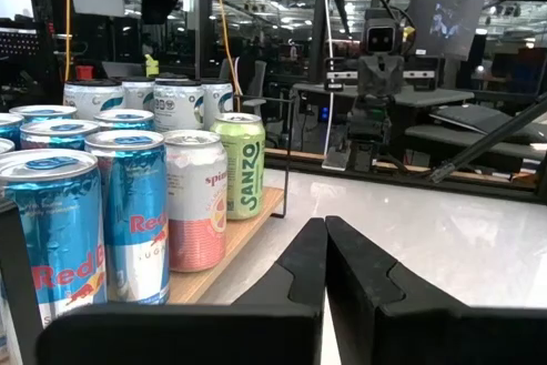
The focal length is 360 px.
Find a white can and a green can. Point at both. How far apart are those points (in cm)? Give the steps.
White can: at (179, 110), depth ≈ 40.6 cm
Green can: at (237, 127), depth ≈ 39.5 cm
Offset in the image plane ≈ 7.1 cm
Depth offset = 40.6 - 39.5 = 1.1 cm
Distance = √(offset in the image plane² + depth offset²) = √(7.1² + 1.1²) = 7.2 cm
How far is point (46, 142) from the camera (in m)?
0.238
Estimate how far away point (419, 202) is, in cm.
65.6
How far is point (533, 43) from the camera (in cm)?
304.8
